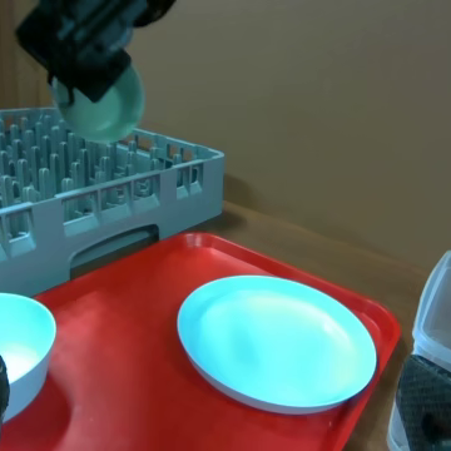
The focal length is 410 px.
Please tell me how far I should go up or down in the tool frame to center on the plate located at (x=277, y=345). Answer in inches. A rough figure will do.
down: 8
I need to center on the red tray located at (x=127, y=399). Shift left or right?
left
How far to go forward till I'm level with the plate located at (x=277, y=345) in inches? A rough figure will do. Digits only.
9
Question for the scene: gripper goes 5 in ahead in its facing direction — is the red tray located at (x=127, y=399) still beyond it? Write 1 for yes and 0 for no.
1
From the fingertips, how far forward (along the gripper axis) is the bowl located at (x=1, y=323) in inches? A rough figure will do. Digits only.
8
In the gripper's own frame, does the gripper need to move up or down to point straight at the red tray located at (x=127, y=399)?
down
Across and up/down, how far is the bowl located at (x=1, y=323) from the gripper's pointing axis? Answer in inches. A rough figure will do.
left: 7, down: 6
